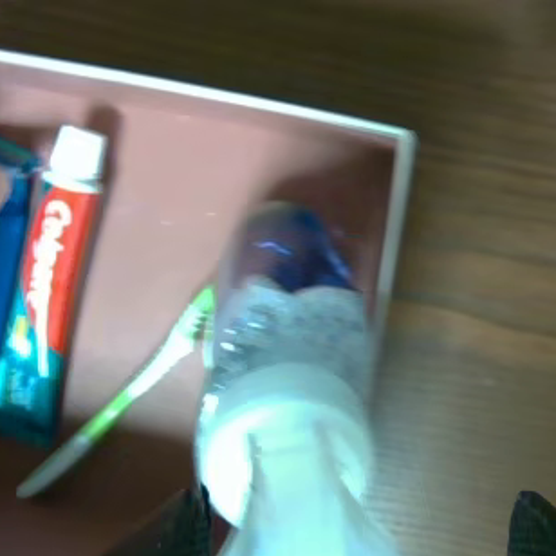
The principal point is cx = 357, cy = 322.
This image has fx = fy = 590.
Relative to the camera, what is the 3D location of the toothpaste tube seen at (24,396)? Give three values in mm along the axes x right, y down, z forward. -> (-149, 33, 260)
